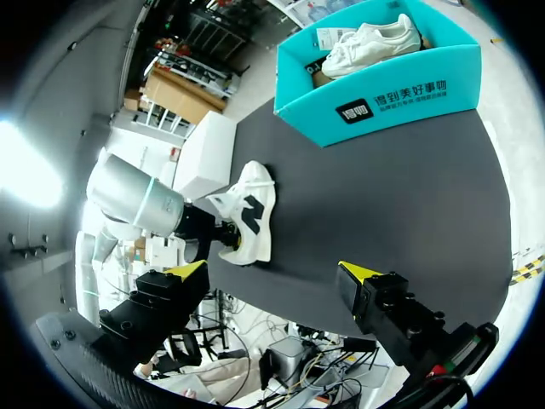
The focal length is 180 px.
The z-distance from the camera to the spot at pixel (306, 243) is 15.1 in.
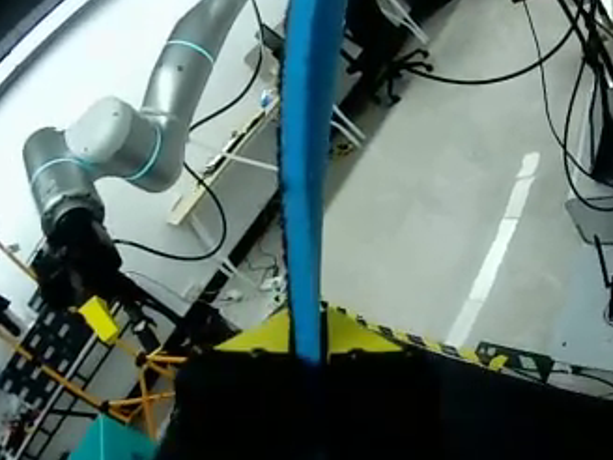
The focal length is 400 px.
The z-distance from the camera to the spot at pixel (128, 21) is 106.1 in.
